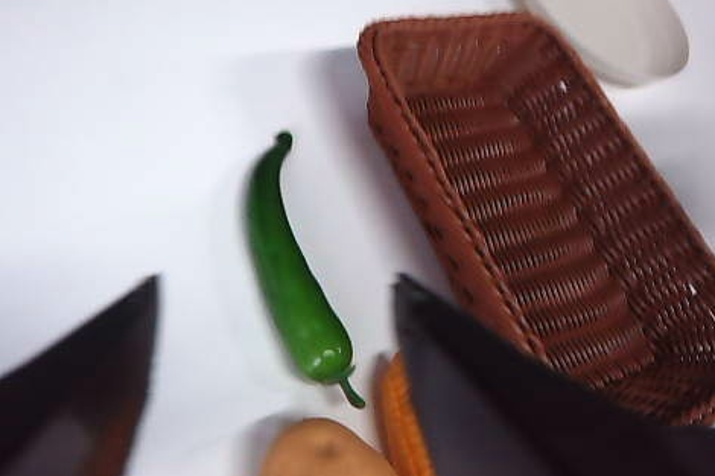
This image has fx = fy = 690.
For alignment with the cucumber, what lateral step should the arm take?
Estimate: 0.7 centimeters right.
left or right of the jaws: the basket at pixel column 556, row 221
I'm going with right.
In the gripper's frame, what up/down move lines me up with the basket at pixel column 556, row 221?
It's 13.5 centimeters down in the gripper's frame.
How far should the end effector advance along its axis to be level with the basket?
Approx. 31.7 centimeters.
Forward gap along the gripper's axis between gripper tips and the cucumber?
I'd say 21.1 centimeters.
